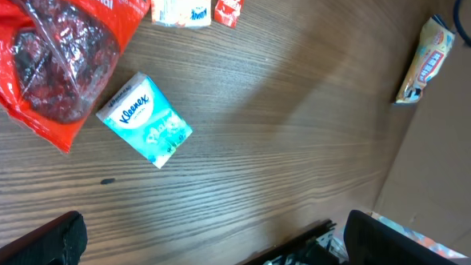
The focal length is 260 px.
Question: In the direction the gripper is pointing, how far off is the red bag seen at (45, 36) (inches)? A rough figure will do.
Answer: approximately 3 inches

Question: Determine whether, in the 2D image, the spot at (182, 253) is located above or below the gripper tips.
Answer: below

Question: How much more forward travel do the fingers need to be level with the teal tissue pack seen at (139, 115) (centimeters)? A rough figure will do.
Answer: approximately 13 centimeters

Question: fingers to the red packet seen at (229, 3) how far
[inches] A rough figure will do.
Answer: approximately 9 inches

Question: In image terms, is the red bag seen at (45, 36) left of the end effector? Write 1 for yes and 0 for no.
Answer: 1

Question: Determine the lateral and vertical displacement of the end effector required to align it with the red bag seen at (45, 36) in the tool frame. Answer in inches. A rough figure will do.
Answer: left 4 inches, then up 2 inches

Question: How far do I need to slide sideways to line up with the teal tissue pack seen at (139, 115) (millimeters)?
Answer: left 61 millimeters

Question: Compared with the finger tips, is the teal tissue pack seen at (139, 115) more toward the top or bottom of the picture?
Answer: top

